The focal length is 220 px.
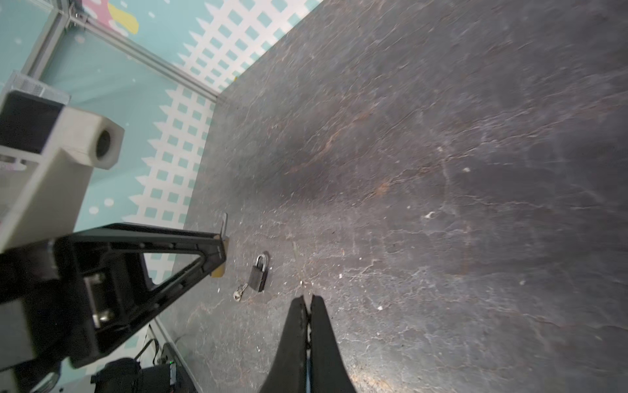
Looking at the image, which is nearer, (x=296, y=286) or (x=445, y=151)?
(x=445, y=151)

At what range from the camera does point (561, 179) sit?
0.488 feet

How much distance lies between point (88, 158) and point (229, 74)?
725mm

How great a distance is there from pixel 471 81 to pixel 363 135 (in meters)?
0.12

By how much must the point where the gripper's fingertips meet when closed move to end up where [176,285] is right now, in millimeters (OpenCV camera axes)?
(-85, 9, 49)

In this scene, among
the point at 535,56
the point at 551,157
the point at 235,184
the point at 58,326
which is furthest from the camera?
the point at 235,184

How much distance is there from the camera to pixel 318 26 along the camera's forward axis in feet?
1.40

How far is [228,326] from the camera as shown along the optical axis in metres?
0.38

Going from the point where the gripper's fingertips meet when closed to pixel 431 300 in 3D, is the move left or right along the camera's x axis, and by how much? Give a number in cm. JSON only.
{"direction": "right", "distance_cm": 10.4}

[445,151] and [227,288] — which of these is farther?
[227,288]

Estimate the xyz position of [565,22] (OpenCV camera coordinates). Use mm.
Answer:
(197, -118, 168)

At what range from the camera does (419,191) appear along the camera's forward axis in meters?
0.21

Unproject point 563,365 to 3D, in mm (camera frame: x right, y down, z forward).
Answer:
(150, 98, 130)

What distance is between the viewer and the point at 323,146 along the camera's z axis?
0.33m

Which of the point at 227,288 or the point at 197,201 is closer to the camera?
the point at 227,288

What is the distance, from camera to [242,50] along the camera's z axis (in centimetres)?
65.0

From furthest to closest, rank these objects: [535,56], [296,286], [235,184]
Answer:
[235,184] > [296,286] > [535,56]

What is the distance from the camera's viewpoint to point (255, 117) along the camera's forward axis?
52.5cm

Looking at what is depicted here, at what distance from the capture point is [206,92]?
2.763 ft

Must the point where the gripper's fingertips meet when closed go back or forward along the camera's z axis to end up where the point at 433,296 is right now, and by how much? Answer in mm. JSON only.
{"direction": "forward", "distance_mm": 89}

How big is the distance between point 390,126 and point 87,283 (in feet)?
0.92

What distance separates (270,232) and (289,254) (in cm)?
6.3

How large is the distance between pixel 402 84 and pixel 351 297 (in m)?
0.23

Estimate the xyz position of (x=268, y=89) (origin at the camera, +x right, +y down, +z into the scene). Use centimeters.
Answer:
(-9.4, -21.4, 51.2)

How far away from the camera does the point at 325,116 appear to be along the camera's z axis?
0.34 metres

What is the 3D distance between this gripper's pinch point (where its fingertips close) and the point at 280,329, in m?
0.24

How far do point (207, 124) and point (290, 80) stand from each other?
551 millimetres
